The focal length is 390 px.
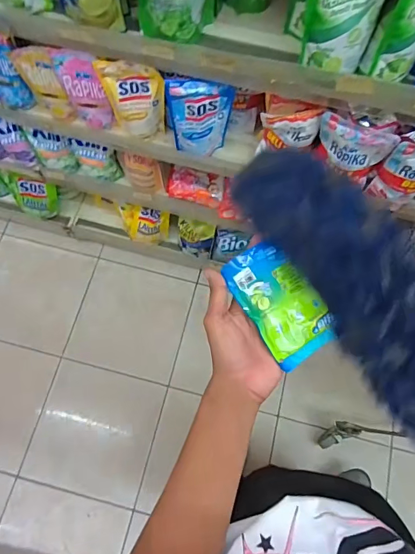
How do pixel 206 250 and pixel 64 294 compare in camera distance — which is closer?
pixel 206 250

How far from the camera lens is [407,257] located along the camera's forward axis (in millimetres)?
357

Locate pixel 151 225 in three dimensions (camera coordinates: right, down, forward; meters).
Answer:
(-0.194, -0.177, 1.340)

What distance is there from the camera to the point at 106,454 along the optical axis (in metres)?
1.38

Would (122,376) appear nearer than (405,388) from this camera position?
No

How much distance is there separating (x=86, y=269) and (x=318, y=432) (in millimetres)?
1079

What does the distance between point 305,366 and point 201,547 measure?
1177 mm

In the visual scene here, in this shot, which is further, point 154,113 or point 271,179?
point 154,113

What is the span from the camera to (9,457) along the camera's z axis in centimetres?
138.1

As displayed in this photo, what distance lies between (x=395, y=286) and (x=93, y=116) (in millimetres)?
733

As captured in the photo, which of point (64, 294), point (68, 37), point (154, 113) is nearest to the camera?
point (68, 37)

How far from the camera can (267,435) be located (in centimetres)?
140.2

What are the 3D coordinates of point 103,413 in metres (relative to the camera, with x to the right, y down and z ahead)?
(-0.381, 0.502, 1.425)

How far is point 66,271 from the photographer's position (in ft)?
5.18

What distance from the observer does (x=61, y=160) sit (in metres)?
1.09

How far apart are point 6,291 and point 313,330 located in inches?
59.23

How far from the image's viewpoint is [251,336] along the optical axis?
39.5 cm

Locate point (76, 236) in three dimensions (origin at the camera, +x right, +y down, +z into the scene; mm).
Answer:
(-524, -160, 1550)

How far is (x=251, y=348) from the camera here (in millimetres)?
388

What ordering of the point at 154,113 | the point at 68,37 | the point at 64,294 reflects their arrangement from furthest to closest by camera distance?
the point at 64,294, the point at 154,113, the point at 68,37

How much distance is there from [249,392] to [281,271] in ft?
0.42

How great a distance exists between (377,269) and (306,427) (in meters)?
1.21

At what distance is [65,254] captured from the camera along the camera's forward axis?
63.08 inches
